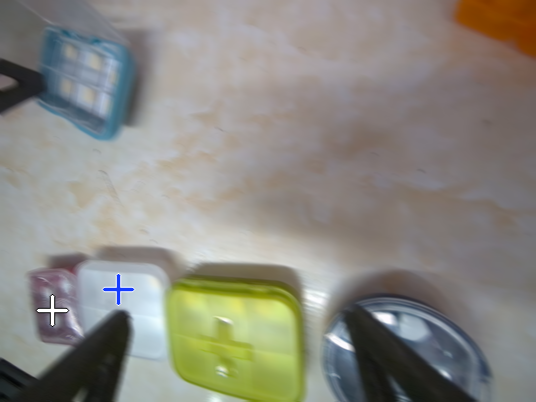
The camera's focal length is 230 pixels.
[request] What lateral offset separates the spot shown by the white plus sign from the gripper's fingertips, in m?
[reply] left by 0.186 m
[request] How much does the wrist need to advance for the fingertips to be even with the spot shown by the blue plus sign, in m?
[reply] 0.070 m
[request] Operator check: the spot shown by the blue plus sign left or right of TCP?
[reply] left
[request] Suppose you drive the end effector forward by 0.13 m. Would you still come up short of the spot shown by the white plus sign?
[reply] no
